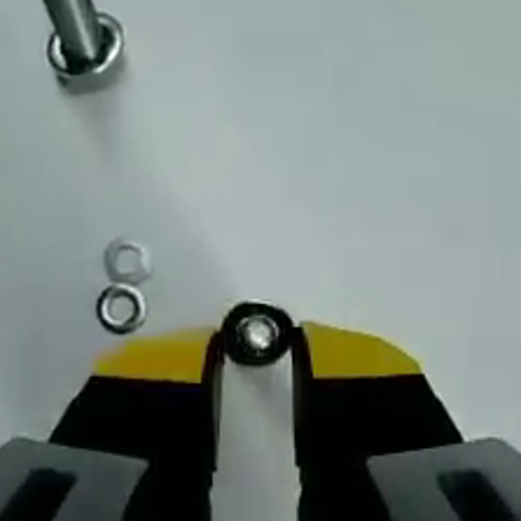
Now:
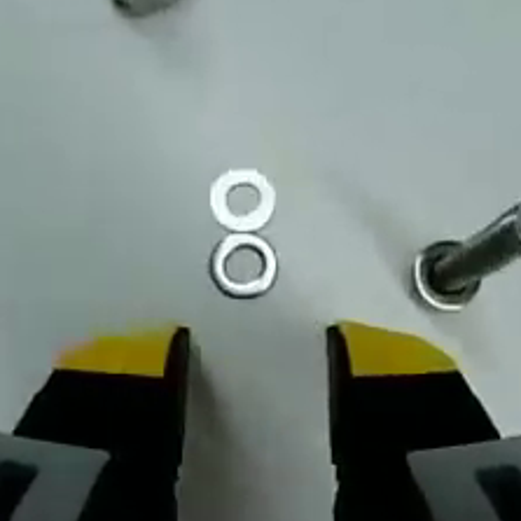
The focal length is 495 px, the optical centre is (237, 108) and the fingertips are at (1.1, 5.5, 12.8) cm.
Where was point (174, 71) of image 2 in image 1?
[99, 147]
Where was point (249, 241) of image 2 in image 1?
[128, 290]
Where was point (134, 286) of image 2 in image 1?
[43, 310]
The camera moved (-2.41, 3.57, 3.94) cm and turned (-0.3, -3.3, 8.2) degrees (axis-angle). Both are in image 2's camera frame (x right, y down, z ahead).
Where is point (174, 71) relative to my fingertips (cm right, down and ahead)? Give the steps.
Same point in image 1: (99, 147)
Lens distortion: small
With the camera's turn undone = (99, 147) rotated by (0.3, 3.3, -8.2) degrees = (136, 161)
Shift in y = 161 - 71 = 90 px
Pixels from centre = 161 - 108 = 53 px
Depth = (focal length * move down - pixels from centre * move ahead) / shift = (495 * 3.57 - 53 * 3.94) / 90 = (1767.15 - 208.82) / 90 = 1558.33 / 90 = 17.3 cm
Right of the camera = (x - centre x) * depth / focal length = (174 - 237) * 17.3 / 495 = -2.2 cm
Down from the camera = (y - centre y) * depth / focal length = (71 - 108) * 17.3 / 495 = -1.3 cm
From the fingertips = (right, down, depth) - fingertips = (-2.2, -1.3, 17.3) - (1.1, 5.5, 12.8) = (-3.3, -6.8, 4.5) cm
Between the fingers? no
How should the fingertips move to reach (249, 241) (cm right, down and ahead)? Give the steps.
Same point in image 1: (128, 290)
Lens distortion: too large to triangulate
Estimated depth ≈ 13.9 cm
Right of the camera = (x - centre x) * depth / focal length = (249 - 237) * 13.9 / 495 = 0.3 cm
Down from the camera = (y - centre y) * depth / focal length = (241 - 108) * 13.9 / 495 = 3.7 cm
From the fingertips = (right, down, depth) - fingertips = (0.3, 3.7, 13.9) - (1.1, 5.5, 12.8) = (-0.8, -1.8, 1.1) cm
Between the fingers? maybe
